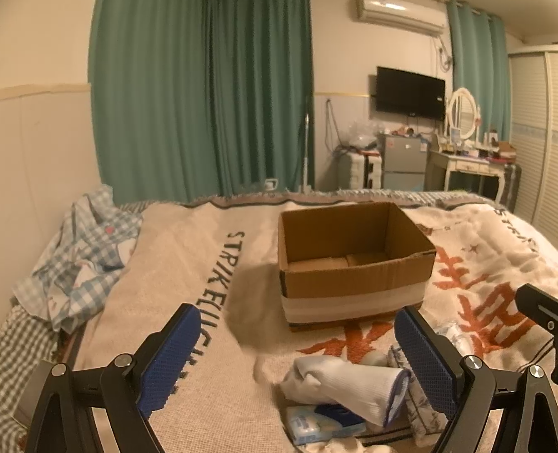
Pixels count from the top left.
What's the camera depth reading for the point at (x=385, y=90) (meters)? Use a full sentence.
The estimated depth of the point at (x=385, y=90) from the camera is 1.91 metres.

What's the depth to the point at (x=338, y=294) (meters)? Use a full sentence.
The distance between the lens and the point at (x=338, y=294) is 0.31 metres.

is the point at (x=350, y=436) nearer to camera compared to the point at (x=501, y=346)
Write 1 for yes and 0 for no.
1

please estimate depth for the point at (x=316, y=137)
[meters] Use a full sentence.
Measured from the camera, the point at (x=316, y=137) is 2.20 metres away.

